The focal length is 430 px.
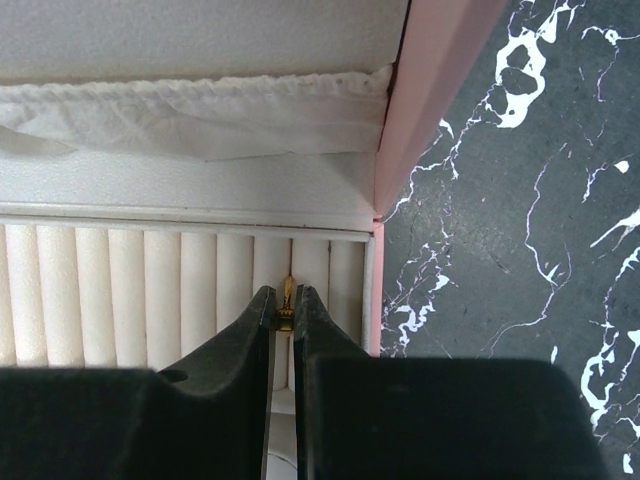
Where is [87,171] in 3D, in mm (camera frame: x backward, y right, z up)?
(-139, -76, 22)

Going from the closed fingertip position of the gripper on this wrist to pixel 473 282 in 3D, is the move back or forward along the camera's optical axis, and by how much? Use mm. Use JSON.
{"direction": "forward", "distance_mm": 66}

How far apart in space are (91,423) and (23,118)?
0.299 ft

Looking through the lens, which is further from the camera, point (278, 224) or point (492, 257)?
point (492, 257)

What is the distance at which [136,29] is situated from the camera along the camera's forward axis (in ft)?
0.252

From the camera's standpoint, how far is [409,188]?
0.211 m

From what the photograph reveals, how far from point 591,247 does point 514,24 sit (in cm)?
11.0

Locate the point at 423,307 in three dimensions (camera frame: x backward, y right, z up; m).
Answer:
(-0.218, 0.052, -0.034)

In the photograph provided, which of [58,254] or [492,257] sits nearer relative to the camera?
[58,254]

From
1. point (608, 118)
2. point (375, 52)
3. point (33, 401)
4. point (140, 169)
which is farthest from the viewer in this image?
point (608, 118)

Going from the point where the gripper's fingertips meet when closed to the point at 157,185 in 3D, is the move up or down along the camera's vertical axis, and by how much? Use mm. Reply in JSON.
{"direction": "up", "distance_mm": 37}

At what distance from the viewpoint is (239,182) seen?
0.442ft

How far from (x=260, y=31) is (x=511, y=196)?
0.548 feet

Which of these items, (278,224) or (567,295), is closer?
(278,224)

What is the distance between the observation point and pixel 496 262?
213 millimetres

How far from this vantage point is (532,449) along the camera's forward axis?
3.0 cm

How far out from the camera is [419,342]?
22.1 cm

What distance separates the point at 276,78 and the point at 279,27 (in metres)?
0.011

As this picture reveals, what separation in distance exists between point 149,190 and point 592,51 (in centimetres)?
19.9

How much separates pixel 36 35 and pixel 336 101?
58mm

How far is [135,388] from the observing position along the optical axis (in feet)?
0.112

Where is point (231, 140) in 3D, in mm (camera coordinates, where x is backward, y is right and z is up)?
(-115, -24, 26)

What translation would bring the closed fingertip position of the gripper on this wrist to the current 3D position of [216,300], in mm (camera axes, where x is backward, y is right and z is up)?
(-6, -25, -3)

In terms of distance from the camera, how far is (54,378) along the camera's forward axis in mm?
33

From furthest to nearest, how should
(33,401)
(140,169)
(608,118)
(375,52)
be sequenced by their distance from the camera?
1. (608,118)
2. (140,169)
3. (375,52)
4. (33,401)

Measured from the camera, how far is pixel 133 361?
15.9cm

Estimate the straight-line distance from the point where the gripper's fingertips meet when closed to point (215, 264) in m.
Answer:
0.028
